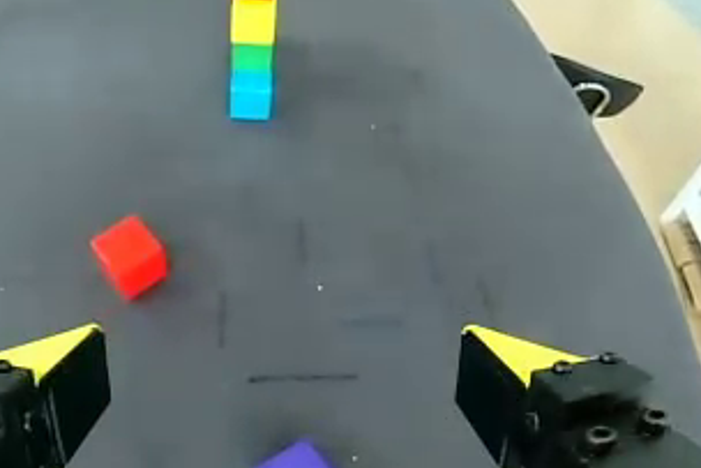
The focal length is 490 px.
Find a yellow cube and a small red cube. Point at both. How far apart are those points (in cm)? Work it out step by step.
Yellow cube: pixel (252, 17), depth ≈ 33.4 cm
Small red cube: pixel (134, 259), depth ≈ 24.7 cm
Gap in the image plane ≈ 16.4 cm
Depth gap = 33.4 − 24.7 = 8.7 cm
Distance = √(gap in the image plane² + depth gap²) = √(16.4² + 8.7²) = 18.6 cm
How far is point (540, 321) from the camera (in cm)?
27.4
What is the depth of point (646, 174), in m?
1.578
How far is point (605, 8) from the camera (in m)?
2.675
